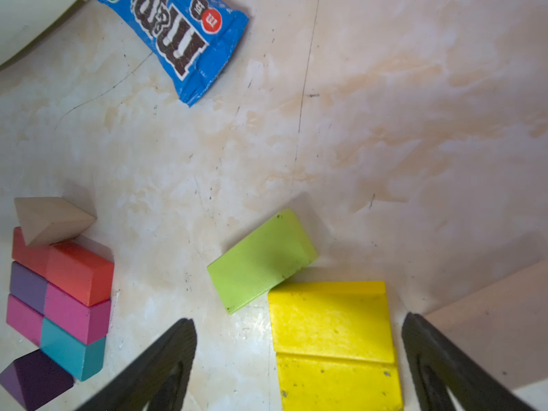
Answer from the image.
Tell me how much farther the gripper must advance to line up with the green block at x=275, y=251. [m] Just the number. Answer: 0.037
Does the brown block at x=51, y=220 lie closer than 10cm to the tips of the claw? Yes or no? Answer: No
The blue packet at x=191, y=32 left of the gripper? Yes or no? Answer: Yes
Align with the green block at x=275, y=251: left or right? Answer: left
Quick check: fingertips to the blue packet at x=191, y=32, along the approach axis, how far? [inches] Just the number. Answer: 4.2
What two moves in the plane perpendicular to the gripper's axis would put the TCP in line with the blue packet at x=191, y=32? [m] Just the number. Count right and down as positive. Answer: -0.068, -0.110
